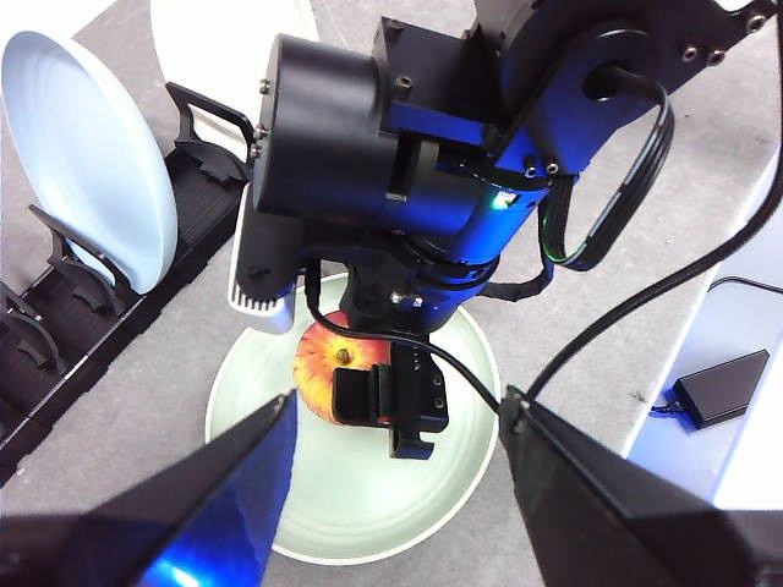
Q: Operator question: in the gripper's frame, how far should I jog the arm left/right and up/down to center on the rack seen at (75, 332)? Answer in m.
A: Left by 0.262 m; down by 0.114 m.
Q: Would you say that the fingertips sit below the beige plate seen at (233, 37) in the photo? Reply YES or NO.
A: YES.
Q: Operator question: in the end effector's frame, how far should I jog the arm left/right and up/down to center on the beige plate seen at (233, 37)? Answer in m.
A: Left by 0.143 m; up by 0.111 m.
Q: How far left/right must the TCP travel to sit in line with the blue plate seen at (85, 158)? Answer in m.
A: Left by 0.252 m.
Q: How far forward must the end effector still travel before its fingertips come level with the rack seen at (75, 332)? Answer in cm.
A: Roughly 29.6 cm.
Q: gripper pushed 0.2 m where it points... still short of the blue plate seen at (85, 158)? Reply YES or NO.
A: YES.
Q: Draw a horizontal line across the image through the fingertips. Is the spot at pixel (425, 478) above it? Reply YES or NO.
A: NO.
